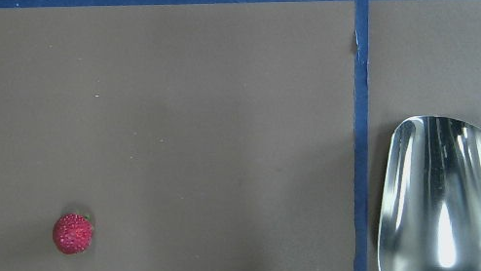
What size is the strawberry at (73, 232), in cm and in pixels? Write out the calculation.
Actual size ≈ 3.1 cm
Endpoints: (73, 213), (73, 253)
Apparent size = 253 − 213 = 40 px
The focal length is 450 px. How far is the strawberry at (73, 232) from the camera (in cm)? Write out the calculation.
Distance from the camera = focal length × actual size / apparent size = 450 × 3.1 / 40 = 34.9 cm
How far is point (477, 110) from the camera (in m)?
0.337
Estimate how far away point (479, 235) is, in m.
0.314
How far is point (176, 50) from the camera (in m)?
0.372
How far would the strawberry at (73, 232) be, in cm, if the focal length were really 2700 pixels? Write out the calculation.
Distance from the camera = focal length × actual size / apparent size = 2700 × 3.1 / 40 = 209.2 cm
